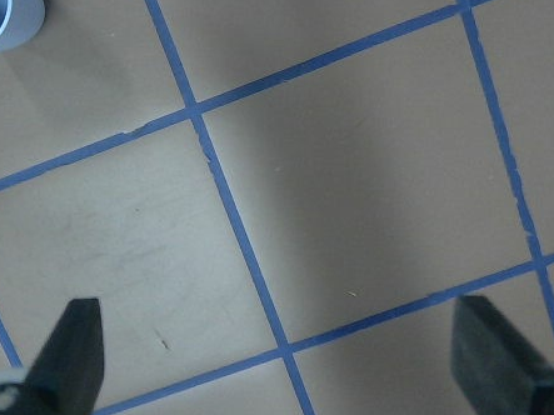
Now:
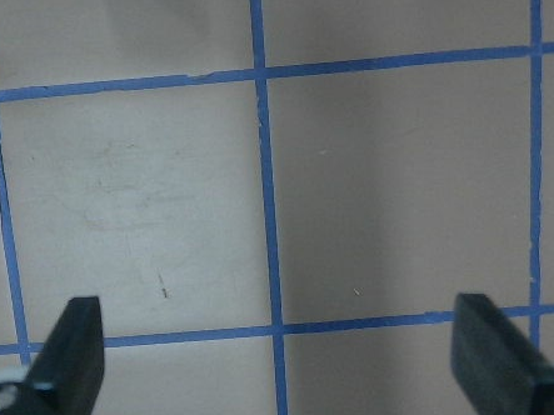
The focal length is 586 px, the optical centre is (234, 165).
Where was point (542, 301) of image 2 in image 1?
[544, 252]
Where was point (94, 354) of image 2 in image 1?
on the gripper
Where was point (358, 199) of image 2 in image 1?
[327, 204]
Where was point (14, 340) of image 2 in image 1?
out of view
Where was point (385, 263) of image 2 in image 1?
[373, 258]
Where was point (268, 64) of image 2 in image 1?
[198, 99]
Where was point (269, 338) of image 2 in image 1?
[279, 360]
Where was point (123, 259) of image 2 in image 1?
[116, 324]
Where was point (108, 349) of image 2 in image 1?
[129, 411]
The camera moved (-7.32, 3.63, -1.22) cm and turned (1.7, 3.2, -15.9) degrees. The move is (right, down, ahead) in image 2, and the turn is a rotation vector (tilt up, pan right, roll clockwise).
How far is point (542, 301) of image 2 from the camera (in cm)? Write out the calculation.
Same point in image 1: (544, 252)
Lens distortion: small
With the camera's turn undone = (544, 252) rotated by (-1.7, -3.2, 15.9) degrees = (469, 343)
Disparity in x = 469 - 542 = -73 px
Pixels from centre = 469 - 234 = 235 px
Depth = (focal length * move right - pixels from centre * move ahead) / disparity = (586 * (-7.32) - 235 * (-1.22)) / (-73) = (-4289.52 - (-286.7)) / (-73) = -4002.82 / (-73) = 54.8 cm
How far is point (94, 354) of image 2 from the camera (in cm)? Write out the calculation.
Same point in image 1: it moves with the camera, so can't triangulate
Depth by eye ≈ 13.6 cm
